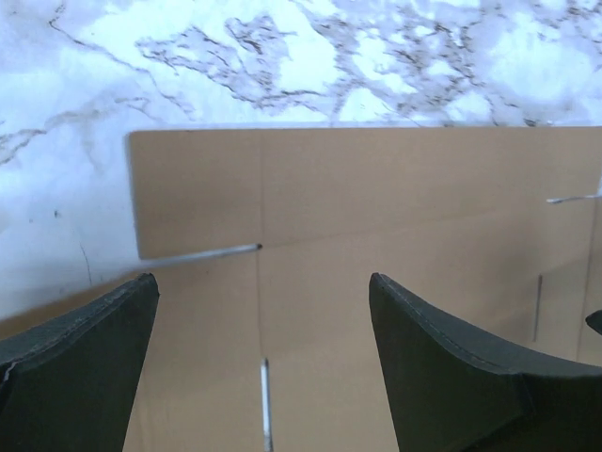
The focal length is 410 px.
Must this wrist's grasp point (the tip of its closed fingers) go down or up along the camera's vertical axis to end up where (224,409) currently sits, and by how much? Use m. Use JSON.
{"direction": "down", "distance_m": 0.076}

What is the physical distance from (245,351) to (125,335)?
105mm

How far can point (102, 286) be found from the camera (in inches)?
6.73

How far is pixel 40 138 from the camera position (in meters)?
0.15

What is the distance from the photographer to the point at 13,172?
5.87 inches

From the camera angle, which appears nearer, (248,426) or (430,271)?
(248,426)

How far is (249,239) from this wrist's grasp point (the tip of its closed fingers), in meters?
0.06

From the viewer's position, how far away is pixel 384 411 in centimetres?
27.4

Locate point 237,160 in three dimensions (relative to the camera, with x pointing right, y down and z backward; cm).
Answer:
(-3.1, -3.1, -19.5)

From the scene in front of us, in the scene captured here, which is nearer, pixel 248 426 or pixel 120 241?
pixel 120 241

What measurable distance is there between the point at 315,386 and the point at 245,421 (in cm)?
4.6

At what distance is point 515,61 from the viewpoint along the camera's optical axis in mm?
291

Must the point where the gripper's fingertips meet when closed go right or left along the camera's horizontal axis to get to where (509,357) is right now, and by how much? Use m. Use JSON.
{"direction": "right", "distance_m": 0.052}

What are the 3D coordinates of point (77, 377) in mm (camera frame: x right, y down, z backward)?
(-50, 34, -87)

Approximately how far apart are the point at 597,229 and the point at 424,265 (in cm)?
22.4

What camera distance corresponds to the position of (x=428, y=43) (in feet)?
0.81

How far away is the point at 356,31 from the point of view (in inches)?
8.64

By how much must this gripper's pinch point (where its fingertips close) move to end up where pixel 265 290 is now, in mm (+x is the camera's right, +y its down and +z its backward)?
(-4, 13, -65)

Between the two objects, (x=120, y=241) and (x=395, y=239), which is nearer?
(x=120, y=241)

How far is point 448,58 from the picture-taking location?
10.14 inches

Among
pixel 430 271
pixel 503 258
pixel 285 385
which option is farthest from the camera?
pixel 503 258

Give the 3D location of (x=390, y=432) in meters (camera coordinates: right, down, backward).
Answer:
(0.062, 0.142, -0.281)

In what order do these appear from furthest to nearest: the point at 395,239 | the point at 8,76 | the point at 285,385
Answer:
the point at 395,239 > the point at 285,385 > the point at 8,76

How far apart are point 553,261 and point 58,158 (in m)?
0.37

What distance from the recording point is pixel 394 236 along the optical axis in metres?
0.26

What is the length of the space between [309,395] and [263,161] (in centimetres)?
13.8

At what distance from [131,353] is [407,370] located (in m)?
0.08
